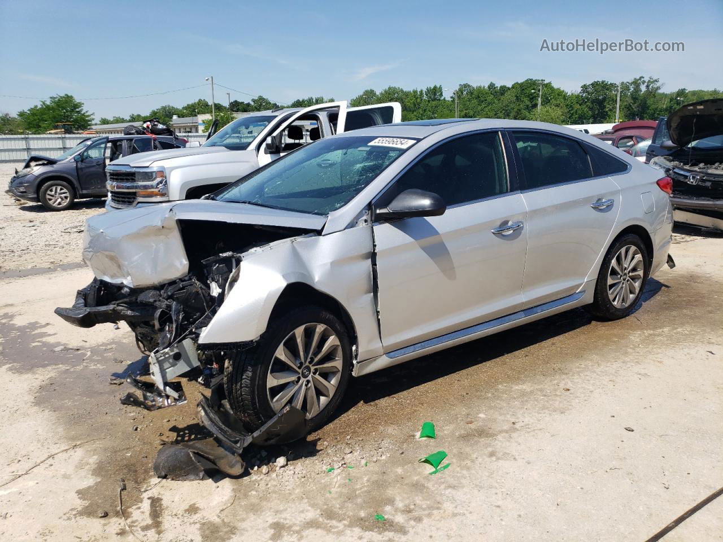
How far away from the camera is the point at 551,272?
471cm

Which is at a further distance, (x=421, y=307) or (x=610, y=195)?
(x=610, y=195)

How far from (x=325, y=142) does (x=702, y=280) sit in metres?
4.93

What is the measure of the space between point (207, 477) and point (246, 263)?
3.94ft

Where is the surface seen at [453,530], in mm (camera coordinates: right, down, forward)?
(429, 1207, 2811)

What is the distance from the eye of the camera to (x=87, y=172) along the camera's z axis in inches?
600

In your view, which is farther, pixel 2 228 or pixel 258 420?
pixel 2 228

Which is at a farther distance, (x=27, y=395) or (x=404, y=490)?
(x=27, y=395)

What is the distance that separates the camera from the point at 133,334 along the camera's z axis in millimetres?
5672

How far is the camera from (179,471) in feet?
10.9

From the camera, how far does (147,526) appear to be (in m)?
2.93

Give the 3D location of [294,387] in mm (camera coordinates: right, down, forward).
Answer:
(-392, 679, 3545)

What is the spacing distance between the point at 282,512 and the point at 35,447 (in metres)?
1.77

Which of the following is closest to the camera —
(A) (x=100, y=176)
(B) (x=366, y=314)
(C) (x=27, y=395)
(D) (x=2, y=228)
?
(B) (x=366, y=314)

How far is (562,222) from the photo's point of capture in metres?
4.69

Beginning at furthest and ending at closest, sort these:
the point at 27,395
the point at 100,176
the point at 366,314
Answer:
1. the point at 100,176
2. the point at 27,395
3. the point at 366,314

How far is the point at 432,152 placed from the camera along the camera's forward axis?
416 cm

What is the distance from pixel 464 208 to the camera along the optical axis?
4.17 m

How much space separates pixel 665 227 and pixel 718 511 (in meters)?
3.34

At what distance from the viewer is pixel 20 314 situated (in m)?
6.34

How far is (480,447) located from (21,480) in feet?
8.51

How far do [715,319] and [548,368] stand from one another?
216 cm

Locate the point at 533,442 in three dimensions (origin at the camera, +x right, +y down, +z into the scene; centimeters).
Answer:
(101, 101, 356)
